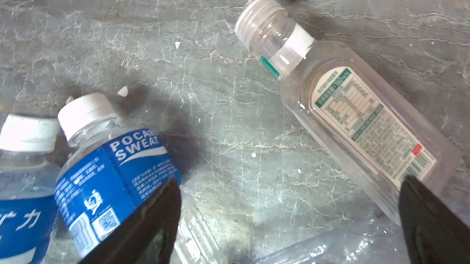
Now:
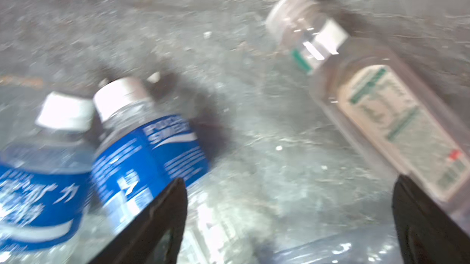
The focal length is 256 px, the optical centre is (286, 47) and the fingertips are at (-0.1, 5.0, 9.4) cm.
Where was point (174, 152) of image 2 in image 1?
[143, 167]
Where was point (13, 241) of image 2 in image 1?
out of view
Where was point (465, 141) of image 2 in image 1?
[427, 136]
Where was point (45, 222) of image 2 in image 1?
[5, 252]
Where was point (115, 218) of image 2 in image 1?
[80, 241]
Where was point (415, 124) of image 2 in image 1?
[379, 122]
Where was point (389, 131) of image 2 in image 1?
[354, 131]
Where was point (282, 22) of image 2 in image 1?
[249, 28]
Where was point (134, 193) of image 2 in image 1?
[98, 214]
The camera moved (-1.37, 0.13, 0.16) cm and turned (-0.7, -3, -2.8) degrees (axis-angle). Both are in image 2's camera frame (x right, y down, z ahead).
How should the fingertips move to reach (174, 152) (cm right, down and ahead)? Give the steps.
In image 1: (143, 167)
Lens distortion: small
Without the rotation = (143, 167) rotated by (0.7, 3, 2.8) degrees = (155, 153)
Disparity in x = 155 − 174 = -19 px
Pixels from centre = 155 − 286 = -131 px
Depth = (focal length × move right − pixels from centre × move ahead) ÷ disparity = (256 × (-1.37) − (-131) × 0.16) ÷ (-19) = (-350.72 − (-20.96)) ÷ (-19) = -329.76 ÷ (-19) = 17.4 cm
Right of the camera ≈ -7.6 cm
Down from the camera ≈ 6.7 cm
Offset = (right, down, depth) − fingertips = (-7.6, 6.7, 17.4) − (-0.1, 5.0, 9.4) = (-7.5, 1.7, 8.0) cm
Between the fingers? no
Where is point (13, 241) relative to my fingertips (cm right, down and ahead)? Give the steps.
In image 1: out of view, so can't triangulate
Depth ≈ 15.6 cm
Right of the camera ≈ -16.7 cm
Down from the camera ≈ 11.2 cm
Offset = (right, down, depth) − fingertips = (-16.7, 11.2, 15.6) − (-0.1, 5.0, 9.4) = (-16.6, 6.2, 6.2) cm
Between the fingers? no
